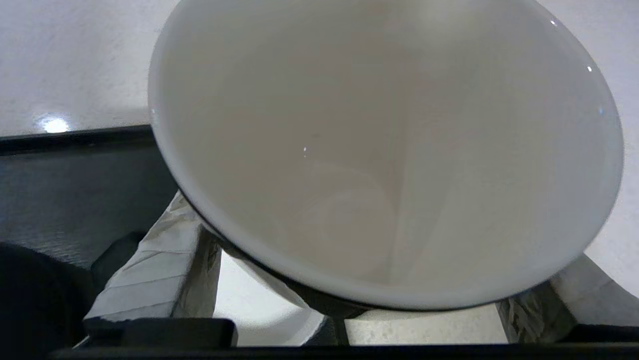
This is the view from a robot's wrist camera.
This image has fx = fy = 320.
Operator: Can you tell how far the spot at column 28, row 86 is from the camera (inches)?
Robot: 10
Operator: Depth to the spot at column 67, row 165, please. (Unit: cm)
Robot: 24
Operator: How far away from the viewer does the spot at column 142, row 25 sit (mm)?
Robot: 293
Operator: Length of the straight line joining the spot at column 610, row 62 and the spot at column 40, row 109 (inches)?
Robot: 23
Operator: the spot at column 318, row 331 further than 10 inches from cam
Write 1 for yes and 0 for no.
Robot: 0
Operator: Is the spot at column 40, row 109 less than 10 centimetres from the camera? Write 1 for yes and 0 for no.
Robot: 0
